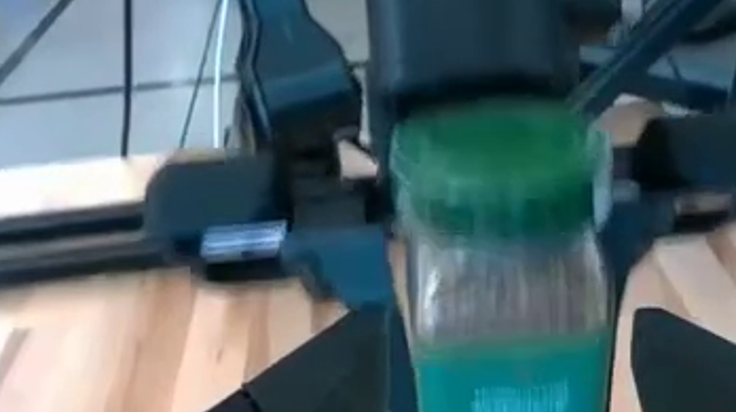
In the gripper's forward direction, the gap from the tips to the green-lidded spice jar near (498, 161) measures 0.033 m.
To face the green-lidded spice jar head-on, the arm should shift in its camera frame up.
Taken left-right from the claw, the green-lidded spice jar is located 0.001 m left.
